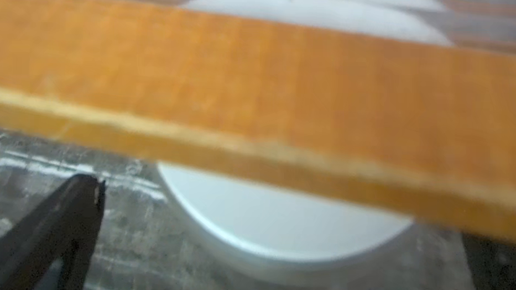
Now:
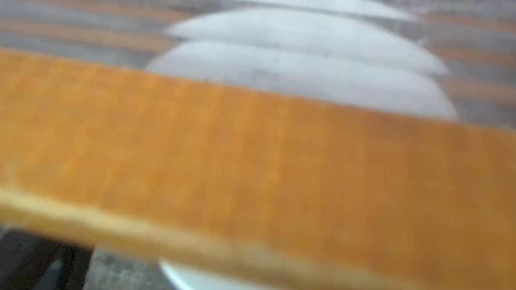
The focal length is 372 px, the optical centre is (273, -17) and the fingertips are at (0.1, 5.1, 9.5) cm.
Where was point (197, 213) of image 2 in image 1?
[222, 117]
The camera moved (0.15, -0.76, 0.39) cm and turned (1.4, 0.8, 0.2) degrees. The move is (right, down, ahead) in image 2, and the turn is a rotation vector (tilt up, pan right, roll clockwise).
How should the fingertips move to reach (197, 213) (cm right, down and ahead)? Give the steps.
In image 1: (222, 117)
Lens distortion: small
With the camera's turn undone = (222, 117) rotated by (-1.4, -0.8, -0.2) degrees = (217, 128)
Shift in y = 128 − 213 = -85 px
Pixels from centre = 128 − (-17) = 145 px
Depth = (focal length × move down − pixels from centre × move ahead) ÷ shift = (372 × (-0.76) − 145 × 0.39) ÷ (-85) = (-282.72 − 56.55) ÷ (-85) = -339.27 ÷ (-85) = 4.0 cm
Right of the camera ≈ -0.8 cm
Down from the camera ≈ 2.3 cm
From the fingertips = (right, down, depth) − fingertips = (-0.8, 2.3, 4.0) − (0.1, 5.1, 9.5) = (-0.9, -2.8, -5.5) cm
Between the fingers? no
